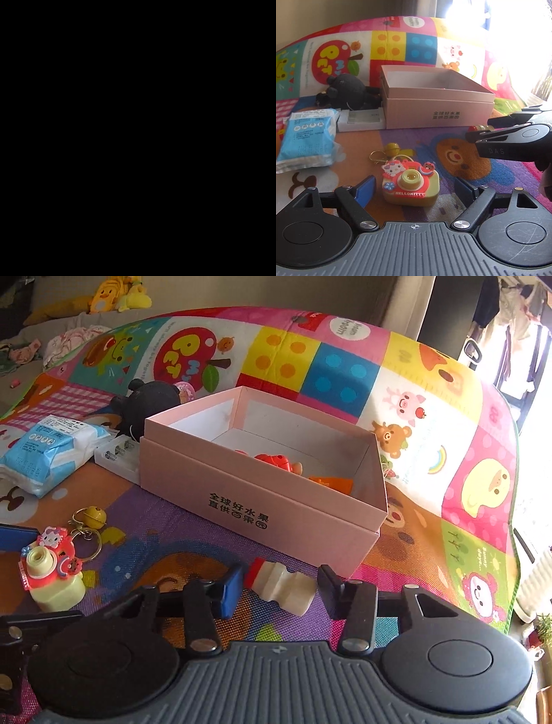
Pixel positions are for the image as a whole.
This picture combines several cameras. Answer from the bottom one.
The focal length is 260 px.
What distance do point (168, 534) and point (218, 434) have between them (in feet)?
0.60

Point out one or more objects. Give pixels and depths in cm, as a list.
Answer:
- small bottle (281,586): 15.2 cm
- pink box (241,496): 18.0 cm
- colourful cartoon play mat (448,421): 33.8 cm

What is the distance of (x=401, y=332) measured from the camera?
1.543 ft

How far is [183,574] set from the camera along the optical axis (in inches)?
6.31

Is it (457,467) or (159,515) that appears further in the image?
(457,467)

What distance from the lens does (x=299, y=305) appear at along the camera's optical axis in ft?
2.96

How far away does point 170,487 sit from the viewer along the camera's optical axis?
19.7cm

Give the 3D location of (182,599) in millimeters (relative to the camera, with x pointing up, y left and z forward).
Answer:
(-35, 37, 88)

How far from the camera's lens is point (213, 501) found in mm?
190

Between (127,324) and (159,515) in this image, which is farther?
(127,324)

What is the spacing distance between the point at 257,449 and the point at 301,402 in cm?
11.2

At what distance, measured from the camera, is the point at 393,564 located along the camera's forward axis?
0.22m

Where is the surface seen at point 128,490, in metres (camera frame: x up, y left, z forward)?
(0.017, 0.138, 0.205)

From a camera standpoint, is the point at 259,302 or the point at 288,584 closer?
the point at 288,584

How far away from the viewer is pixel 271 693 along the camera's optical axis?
4.0cm

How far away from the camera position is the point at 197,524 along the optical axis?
0.655ft

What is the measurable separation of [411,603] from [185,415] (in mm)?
237

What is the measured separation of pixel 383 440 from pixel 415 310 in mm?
428
